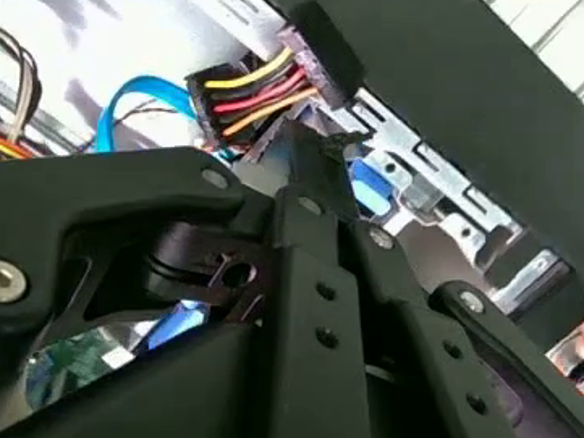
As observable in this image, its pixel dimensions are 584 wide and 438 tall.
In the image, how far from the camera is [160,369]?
0.245 feet

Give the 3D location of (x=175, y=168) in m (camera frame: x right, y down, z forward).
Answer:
(-0.020, -0.009, 0.110)

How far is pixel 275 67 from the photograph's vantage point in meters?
0.164

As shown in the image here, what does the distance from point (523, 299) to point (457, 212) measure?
36 millimetres

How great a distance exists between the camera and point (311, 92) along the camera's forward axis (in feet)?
0.549

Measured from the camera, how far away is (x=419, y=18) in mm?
165

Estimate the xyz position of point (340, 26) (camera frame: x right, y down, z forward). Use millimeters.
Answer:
(12, -49, 165)

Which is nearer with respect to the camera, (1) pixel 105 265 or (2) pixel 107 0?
(1) pixel 105 265

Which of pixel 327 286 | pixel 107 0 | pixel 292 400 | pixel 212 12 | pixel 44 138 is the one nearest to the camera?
pixel 292 400

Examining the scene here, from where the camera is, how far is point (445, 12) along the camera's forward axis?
165mm

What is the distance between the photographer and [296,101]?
17.2cm

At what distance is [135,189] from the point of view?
9.9cm

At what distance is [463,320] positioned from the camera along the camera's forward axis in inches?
4.64

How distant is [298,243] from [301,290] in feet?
0.060

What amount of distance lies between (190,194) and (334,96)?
6.4cm

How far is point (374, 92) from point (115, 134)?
21.1 centimetres

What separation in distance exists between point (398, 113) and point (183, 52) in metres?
0.184

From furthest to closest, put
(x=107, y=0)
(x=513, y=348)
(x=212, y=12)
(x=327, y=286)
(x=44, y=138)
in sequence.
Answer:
1. (x=44, y=138)
2. (x=107, y=0)
3. (x=212, y=12)
4. (x=513, y=348)
5. (x=327, y=286)

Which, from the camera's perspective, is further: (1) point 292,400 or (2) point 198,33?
(2) point 198,33

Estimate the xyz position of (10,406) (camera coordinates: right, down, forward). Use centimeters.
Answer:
(-3.2, 2.2, 7.2)

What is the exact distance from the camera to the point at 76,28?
0.319 m

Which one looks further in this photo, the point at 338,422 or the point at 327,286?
the point at 327,286

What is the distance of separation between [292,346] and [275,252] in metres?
0.024
